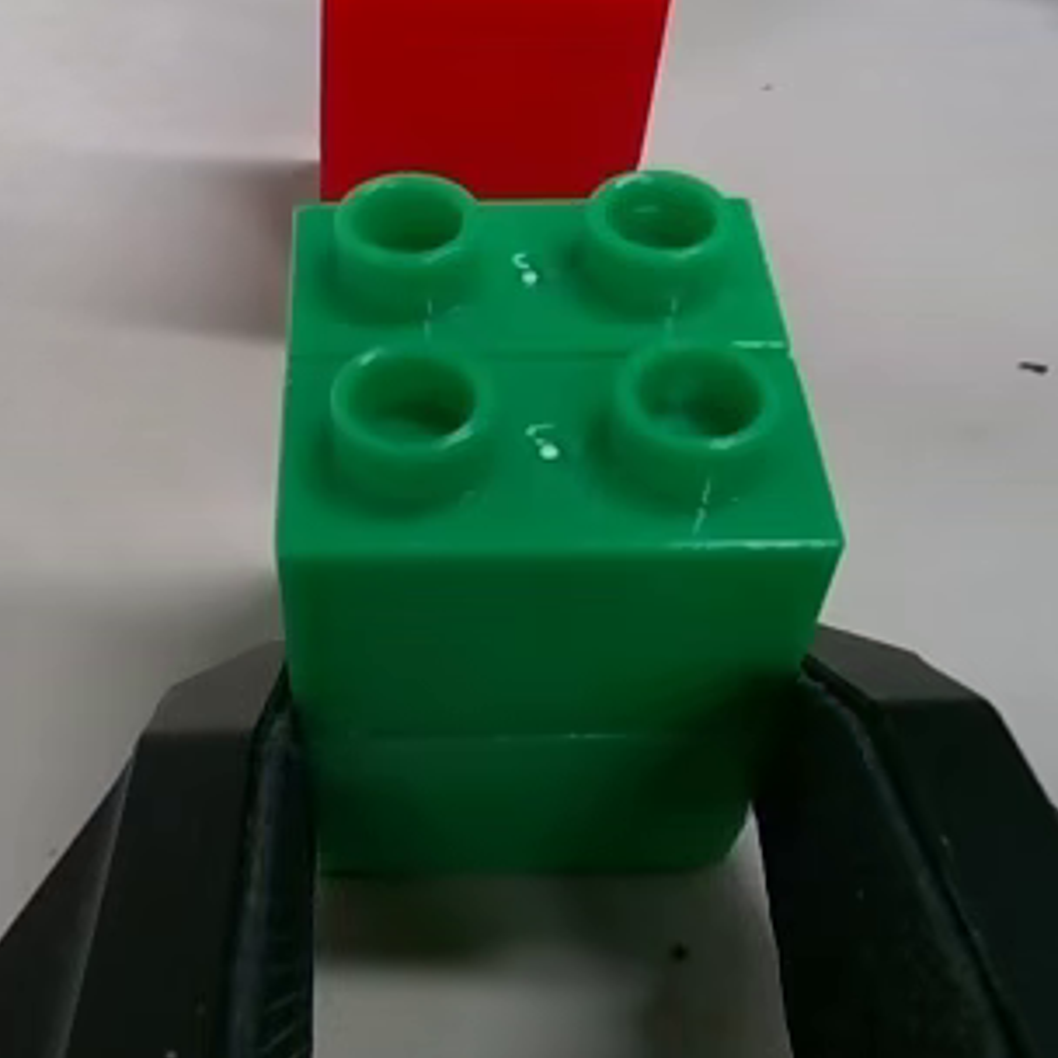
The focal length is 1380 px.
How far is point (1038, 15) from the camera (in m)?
0.209
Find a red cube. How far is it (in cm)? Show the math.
Position in the image: (492, 19)
Edge pixels: (325, 1), (666, 1)
Apparent span = 666 - 325 = 341 px
Real span ~ 2.9 cm
Depth = focal length * real span / apparent span = 1380 * 2.9 / 341 = 11.7 cm
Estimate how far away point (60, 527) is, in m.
0.120
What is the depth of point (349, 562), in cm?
7.8
